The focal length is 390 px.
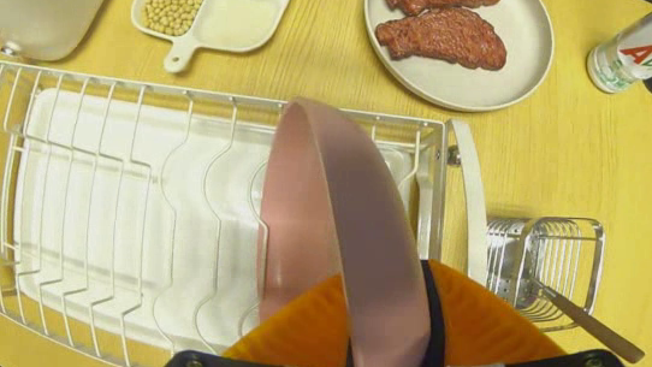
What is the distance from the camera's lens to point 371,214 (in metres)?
0.107

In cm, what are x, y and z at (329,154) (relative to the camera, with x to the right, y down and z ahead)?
(0.1, -1.0, 11.7)

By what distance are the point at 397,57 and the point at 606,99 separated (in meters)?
0.247

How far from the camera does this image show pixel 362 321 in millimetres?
90

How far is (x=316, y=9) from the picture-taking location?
0.340 meters

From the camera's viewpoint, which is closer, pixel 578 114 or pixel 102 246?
pixel 102 246

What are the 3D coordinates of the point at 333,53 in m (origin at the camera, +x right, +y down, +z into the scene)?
(0.005, -0.132, 0.335)

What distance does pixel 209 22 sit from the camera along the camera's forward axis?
0.329m

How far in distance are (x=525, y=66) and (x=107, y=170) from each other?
40.9 centimetres

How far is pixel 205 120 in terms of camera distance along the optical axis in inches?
12.60

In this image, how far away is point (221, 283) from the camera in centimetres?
30.9

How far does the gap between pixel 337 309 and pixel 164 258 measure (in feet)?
0.794

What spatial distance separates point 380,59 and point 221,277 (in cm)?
25.0

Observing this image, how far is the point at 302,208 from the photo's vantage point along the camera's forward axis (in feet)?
0.770

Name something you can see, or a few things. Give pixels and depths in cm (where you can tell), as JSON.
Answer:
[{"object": "pink plate", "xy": [349, 228], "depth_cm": 10.3}, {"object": "spoon", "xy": [596, 330]}, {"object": "round wooden table", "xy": [638, 167], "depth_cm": 33.5}, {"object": "small wire basket", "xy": [549, 264]}, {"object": "white wire dish rack", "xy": [96, 215]}]

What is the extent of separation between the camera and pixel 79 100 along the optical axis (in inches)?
12.32

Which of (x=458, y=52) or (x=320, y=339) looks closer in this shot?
(x=320, y=339)

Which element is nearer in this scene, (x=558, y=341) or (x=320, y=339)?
(x=320, y=339)
